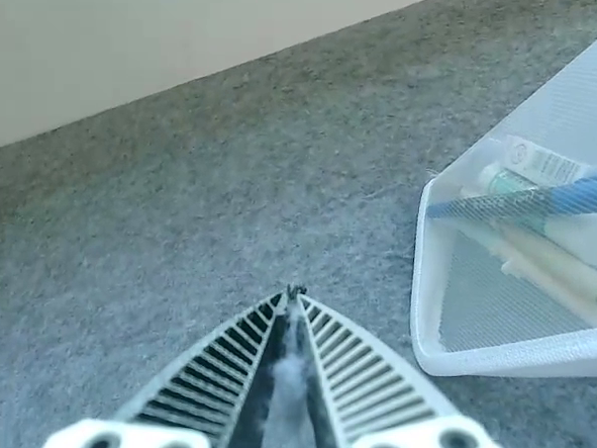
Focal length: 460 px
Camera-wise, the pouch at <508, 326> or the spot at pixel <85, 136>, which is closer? I'd say the pouch at <508, 326>.
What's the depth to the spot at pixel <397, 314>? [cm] Approximately 26.3 centimeters.
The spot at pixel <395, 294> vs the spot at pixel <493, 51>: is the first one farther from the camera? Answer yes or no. no
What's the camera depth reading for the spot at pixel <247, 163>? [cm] I'd estimate 38.7 centimeters.
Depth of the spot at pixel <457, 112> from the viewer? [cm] Estimated at 35.7 centimeters.
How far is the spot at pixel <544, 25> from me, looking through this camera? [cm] I'd say 39.7 centimeters.
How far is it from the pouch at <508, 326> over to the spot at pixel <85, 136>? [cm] roughly 44.2 centimeters
